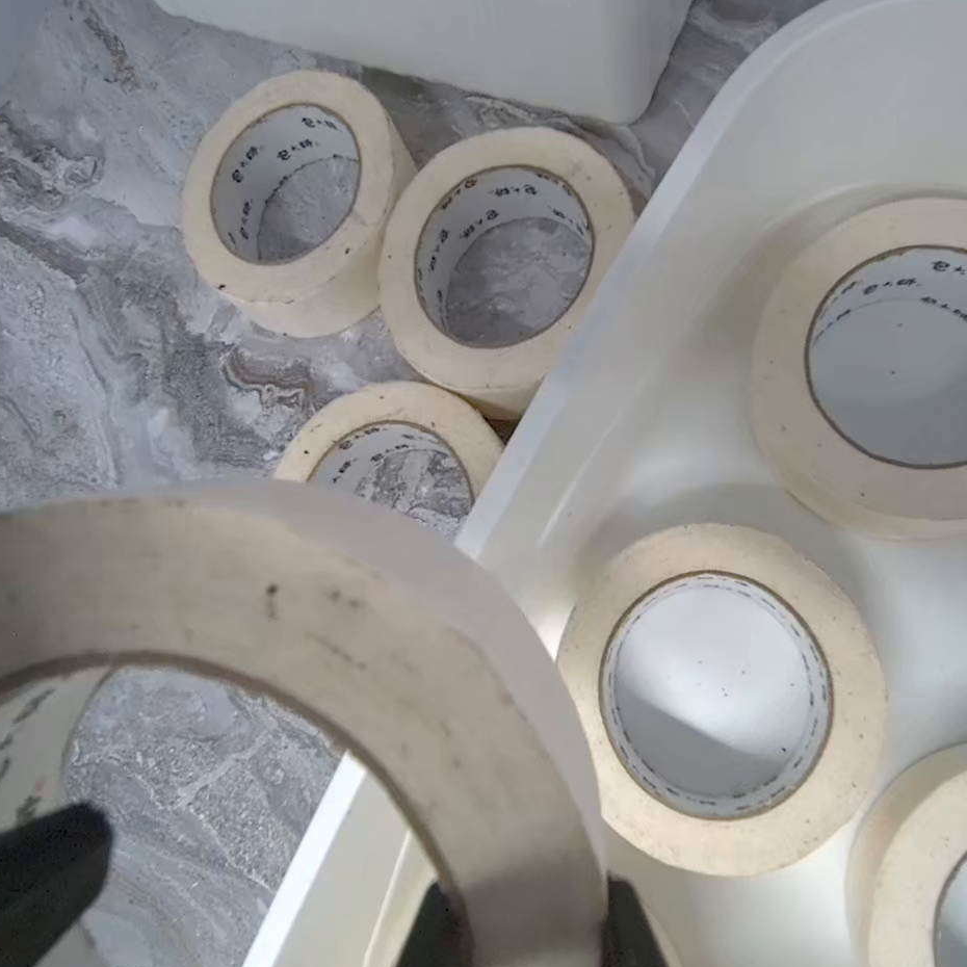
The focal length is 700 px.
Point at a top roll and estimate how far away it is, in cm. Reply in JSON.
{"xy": [308, 116], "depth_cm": 35.7}
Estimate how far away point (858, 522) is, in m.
0.269
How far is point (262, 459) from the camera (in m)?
0.345
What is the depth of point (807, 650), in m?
0.276
